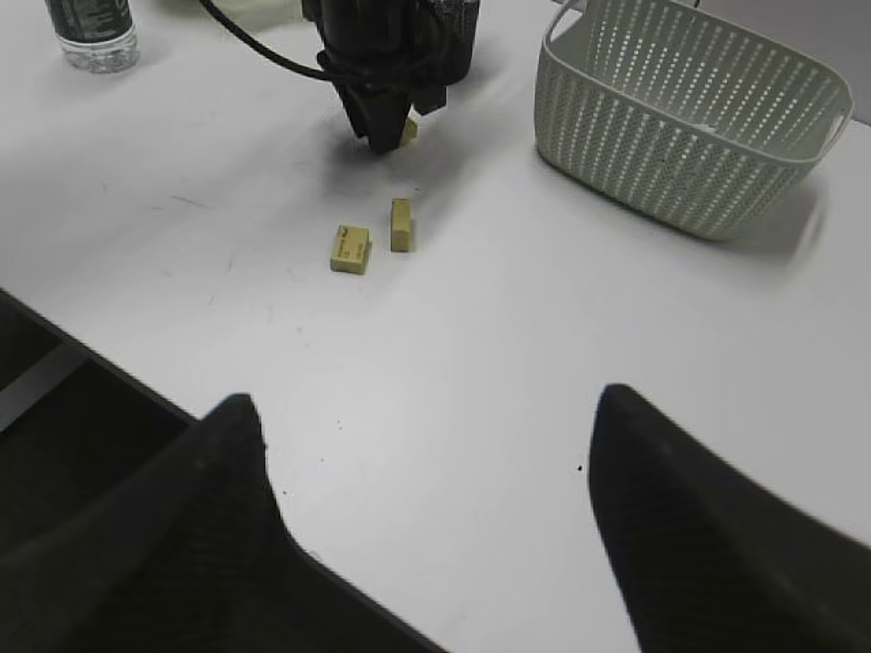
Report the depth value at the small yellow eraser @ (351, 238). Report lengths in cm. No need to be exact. The depth is 44 cm.
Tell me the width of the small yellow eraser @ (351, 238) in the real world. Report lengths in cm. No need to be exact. My estimate is 2 cm.
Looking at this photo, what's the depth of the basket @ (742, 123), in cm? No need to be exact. 54 cm from the camera.
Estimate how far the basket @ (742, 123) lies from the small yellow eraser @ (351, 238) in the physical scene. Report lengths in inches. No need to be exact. It's about 13 in.
